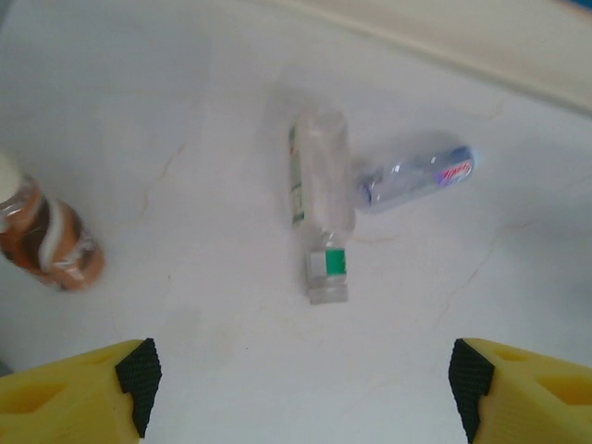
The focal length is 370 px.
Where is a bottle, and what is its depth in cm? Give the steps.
Location: (324, 210)
Endpoints: (292, 207), (353, 204)
Span in the image = √((353 - 292)² + (207 - 204)²) = 61 px
True span ≈ 6.5 cm
Distance from the camera = focal length · true span / span in the image = 370 · 6.5 / 61 = 39.4 cm
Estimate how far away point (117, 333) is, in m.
0.339
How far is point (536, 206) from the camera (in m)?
0.530
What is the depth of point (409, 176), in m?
0.420
